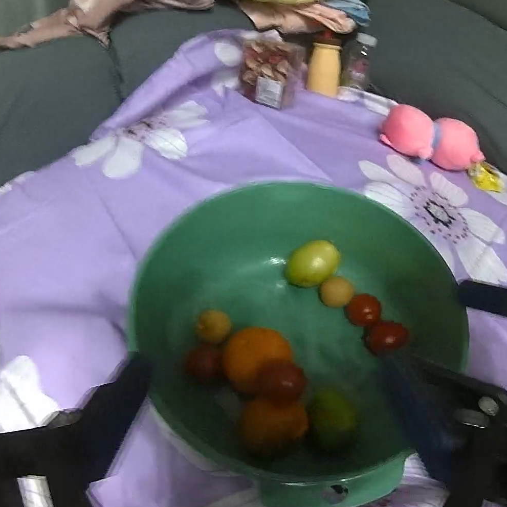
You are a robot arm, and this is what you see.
<question>If a background remover erased everything farther away than the nearer of the red tomato at <363, 310> and the pink plush toy, would the red tomato at <363, 310> survive?
Options: no | yes</question>
<answer>yes</answer>
<question>If the pink plush toy were stacked directly on top of the yellow bottle at <323, 67>, which way would the pink plush toy have to shift sideways in the image: left or right?
Options: left | right</question>
<answer>left</answer>
<question>If the picture were mirrored vertically, on which side of the pink plush toy would the red tomato at <363, 310> show up, right or left?
Options: left | right</question>
<answer>left</answer>
<question>To set a cup down as far from the purple floral cloth at <56, 243> as possible, which side of the image should it go on, left or right?
Options: right | left</question>
<answer>right</answer>
<question>With only a small cloth at hand, which would be harder to cover completely, the pink plush toy or the red tomato at <363, 310>?
Options: the red tomato | the pink plush toy</question>
<answer>the pink plush toy</answer>
<question>The left gripper takes the pink plush toy and the right gripper takes the red tomato at <363, 310>, both held across their width. Which gripper is opened further, left arm or right arm?
Options: right arm | left arm</question>
<answer>left arm</answer>
